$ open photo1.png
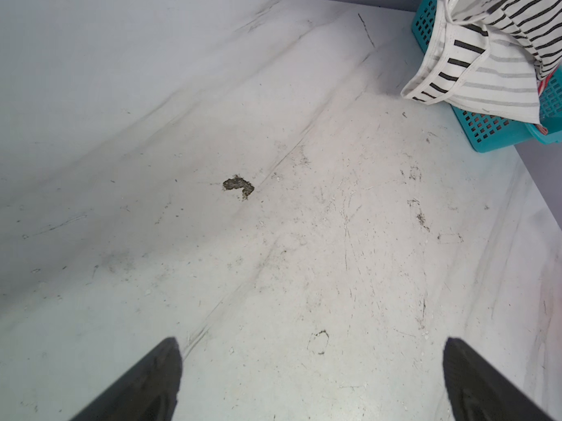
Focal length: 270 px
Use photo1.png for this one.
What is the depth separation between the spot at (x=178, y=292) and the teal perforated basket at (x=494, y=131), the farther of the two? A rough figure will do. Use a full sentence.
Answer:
Along the optical axis, the teal perforated basket at (x=494, y=131) is offset behind the spot at (x=178, y=292) by 15 cm.
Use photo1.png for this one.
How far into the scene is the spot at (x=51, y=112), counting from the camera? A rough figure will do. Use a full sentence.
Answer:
The distance between the lens and the spot at (x=51, y=112) is 27 cm.
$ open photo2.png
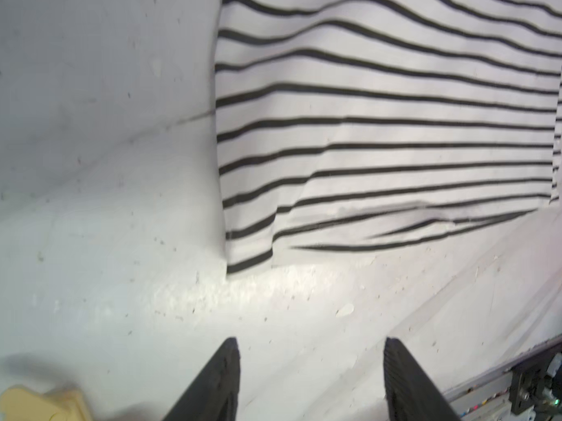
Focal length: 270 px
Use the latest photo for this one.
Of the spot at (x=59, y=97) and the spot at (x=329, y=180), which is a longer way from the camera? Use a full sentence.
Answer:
As for the spot at (x=59, y=97) and the spot at (x=329, y=180), the farther away is the spot at (x=329, y=180).
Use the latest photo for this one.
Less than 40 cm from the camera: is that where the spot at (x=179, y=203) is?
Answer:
Yes.
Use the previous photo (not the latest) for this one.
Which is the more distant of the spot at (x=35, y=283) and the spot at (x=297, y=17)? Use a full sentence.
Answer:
In terms of distance to the camera, between the spot at (x=35, y=283) and the spot at (x=297, y=17) the larger belongs to the spot at (x=297, y=17).
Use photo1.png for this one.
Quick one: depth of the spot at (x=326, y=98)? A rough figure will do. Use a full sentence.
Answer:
Looking through the camera, the spot at (x=326, y=98) is about 38 cm away.
